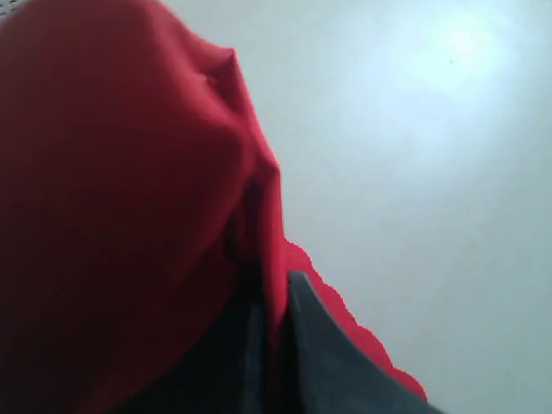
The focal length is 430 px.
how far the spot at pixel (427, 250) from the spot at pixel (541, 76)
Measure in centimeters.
I get 23.4 centimeters.

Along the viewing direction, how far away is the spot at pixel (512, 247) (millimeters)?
340 millimeters.

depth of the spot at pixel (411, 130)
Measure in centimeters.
35.8 centimeters from the camera.

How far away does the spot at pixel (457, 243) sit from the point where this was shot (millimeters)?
Close to 331 millimeters.

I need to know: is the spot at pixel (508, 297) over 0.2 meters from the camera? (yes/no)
Yes

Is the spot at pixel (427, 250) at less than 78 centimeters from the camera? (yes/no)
Yes

